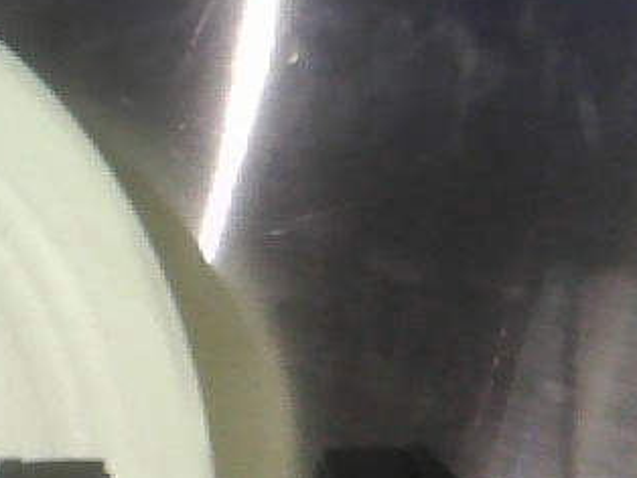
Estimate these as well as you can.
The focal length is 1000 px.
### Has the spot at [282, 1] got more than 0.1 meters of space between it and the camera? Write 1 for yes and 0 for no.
1

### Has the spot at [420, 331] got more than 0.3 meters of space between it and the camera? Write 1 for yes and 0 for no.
0

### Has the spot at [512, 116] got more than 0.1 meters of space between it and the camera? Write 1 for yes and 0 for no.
1

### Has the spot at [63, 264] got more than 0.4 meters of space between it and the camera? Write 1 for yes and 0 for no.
0

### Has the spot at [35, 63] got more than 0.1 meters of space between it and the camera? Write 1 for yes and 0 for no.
1

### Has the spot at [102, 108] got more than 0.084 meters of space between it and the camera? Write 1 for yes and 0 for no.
1

